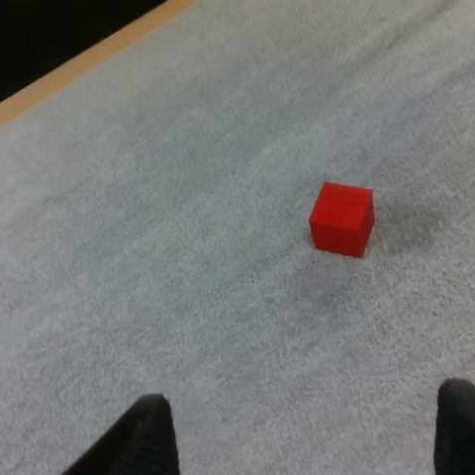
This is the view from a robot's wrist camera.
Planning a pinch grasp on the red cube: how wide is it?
5.1 cm.
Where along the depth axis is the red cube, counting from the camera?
44.4 cm.
